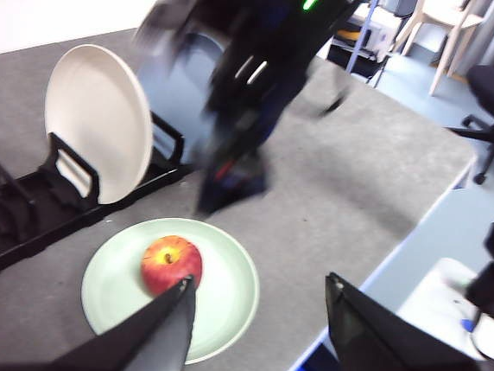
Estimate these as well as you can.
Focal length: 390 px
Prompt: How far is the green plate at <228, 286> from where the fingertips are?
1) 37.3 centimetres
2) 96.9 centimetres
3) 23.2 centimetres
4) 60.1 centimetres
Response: 1

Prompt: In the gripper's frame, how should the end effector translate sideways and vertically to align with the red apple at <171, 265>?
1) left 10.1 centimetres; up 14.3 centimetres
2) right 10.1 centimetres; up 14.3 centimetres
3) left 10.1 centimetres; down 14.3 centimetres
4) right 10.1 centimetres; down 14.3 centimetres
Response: 3

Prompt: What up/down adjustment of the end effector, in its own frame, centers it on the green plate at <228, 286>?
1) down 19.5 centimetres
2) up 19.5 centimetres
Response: 1

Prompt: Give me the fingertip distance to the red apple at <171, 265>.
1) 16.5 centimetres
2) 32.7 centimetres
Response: 2

